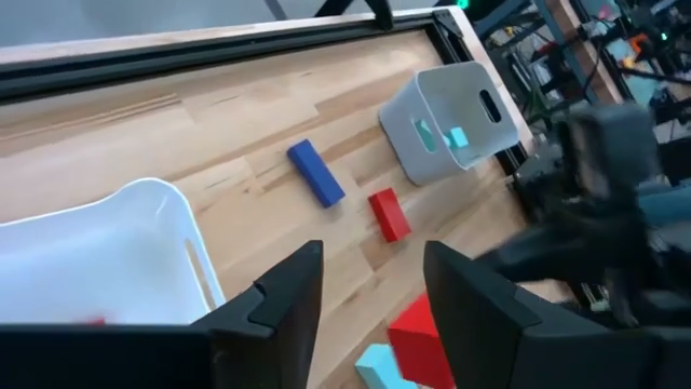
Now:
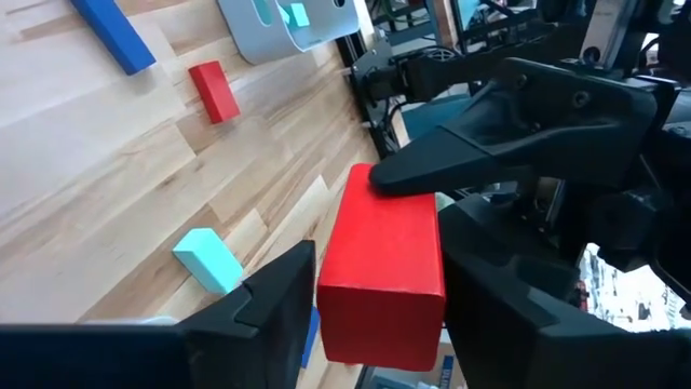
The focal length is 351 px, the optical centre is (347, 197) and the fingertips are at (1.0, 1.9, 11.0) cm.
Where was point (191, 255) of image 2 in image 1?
[371, 371]
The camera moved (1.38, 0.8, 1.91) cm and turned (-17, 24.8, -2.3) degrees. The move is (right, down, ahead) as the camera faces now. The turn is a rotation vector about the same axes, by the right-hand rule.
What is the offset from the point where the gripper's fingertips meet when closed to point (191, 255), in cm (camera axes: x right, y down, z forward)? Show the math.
In image 1: (371, 371)
Lens distortion: small, but the point shifts too little to triangulate reliably
Depth by eye ≈ 32.3 cm
Right of the camera = (x - centre x) · depth / focal length = (191 - 347) · 32.3 / 351 = -14.4 cm
Down from the camera = (y - centre y) · depth / focal length = (255 - 197) · 32.3 / 351 = 5.3 cm
Offset = (right, down, depth) - fingertips = (-14.4, 5.3, 32.3) - (1.0, 1.9, 11.0) = (-15.4, 3.4, 21.3) cm
If I closed now, would that point be between the fingertips? no
